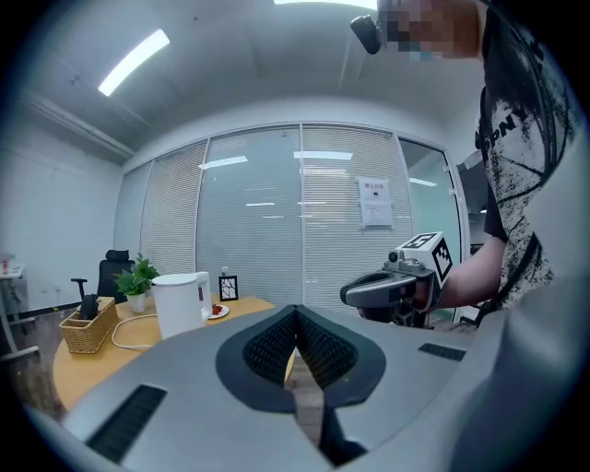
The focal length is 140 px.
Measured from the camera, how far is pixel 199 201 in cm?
131.2

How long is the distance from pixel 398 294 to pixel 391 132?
78.98 inches

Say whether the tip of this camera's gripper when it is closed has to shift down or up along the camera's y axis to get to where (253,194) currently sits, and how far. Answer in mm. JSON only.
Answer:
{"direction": "up", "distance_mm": 470}

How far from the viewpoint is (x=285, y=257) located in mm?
1216

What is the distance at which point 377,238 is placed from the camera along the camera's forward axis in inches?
46.60

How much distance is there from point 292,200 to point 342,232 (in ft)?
1.759

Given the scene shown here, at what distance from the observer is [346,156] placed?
1258 mm

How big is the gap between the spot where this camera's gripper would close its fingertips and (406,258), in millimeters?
198

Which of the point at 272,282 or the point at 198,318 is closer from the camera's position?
the point at 198,318

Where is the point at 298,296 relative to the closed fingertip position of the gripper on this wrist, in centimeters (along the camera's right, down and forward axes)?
(2.7, 47.3, 107.4)

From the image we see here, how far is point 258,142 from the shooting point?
52.10 inches

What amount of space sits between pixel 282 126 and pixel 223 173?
0.837 m

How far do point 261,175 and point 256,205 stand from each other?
30.8cm

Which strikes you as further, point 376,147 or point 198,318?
point 376,147

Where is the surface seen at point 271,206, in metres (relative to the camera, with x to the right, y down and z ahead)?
(-0.210, -0.280, 1.257)

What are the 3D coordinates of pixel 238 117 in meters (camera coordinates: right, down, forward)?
(-0.701, -1.506, 1.361)

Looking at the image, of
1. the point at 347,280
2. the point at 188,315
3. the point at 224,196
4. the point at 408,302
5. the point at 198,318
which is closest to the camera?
the point at 408,302

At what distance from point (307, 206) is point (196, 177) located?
4.298ft

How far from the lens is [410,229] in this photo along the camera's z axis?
46.03 inches

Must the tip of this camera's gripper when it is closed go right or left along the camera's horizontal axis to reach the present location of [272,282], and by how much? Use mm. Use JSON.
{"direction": "left", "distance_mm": 204}

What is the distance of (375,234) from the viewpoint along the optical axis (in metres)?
1.187

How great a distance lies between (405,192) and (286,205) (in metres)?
1.247

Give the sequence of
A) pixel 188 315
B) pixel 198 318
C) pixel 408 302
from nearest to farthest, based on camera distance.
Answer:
pixel 408 302 → pixel 188 315 → pixel 198 318

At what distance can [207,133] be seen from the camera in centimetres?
136.6

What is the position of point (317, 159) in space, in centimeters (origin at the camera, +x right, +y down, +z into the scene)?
(23.1, -76.8, 126.9)

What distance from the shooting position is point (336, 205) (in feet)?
4.021
